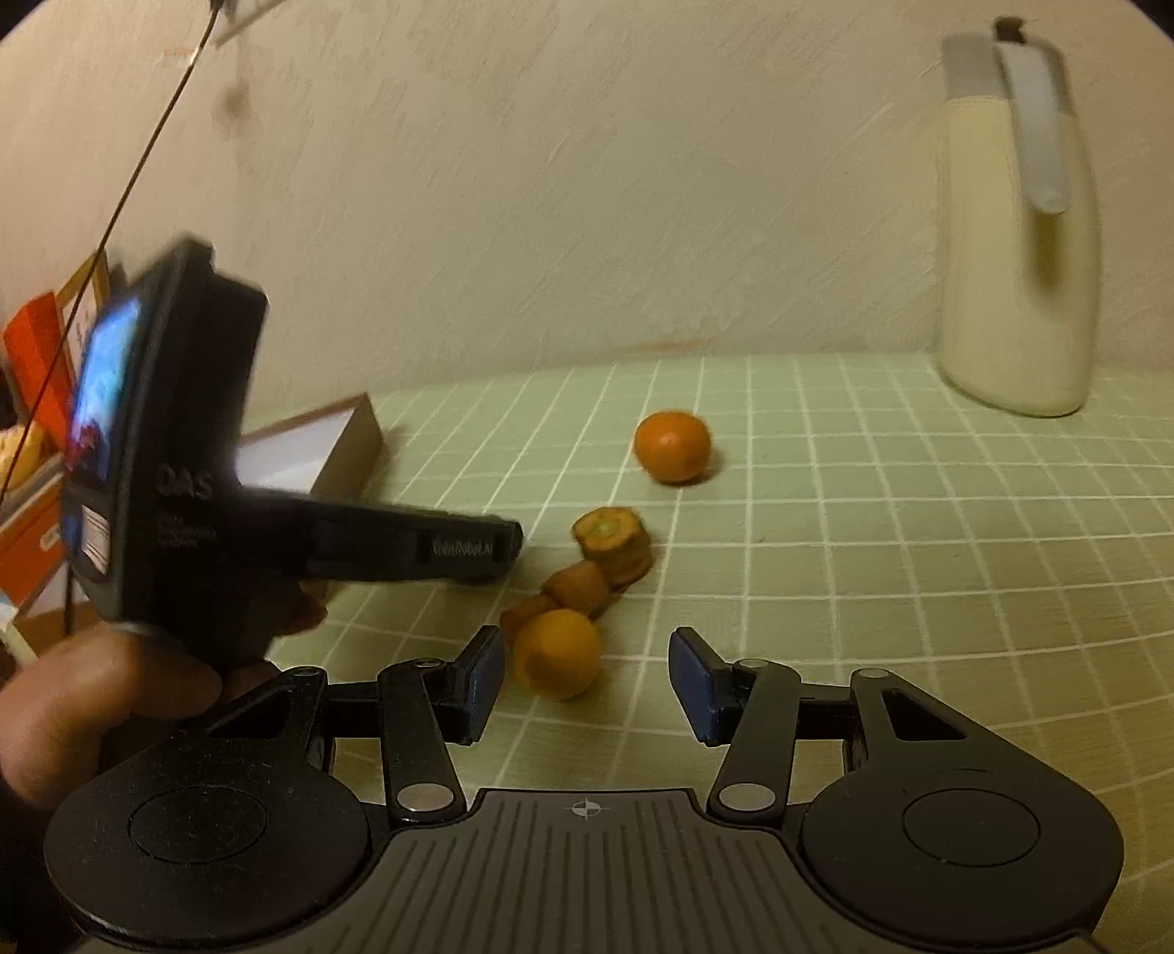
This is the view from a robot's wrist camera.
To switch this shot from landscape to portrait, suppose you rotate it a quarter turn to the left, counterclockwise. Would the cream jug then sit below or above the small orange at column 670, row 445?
above
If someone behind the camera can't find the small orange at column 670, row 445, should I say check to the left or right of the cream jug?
left
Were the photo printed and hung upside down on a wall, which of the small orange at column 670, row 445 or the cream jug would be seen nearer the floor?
the cream jug
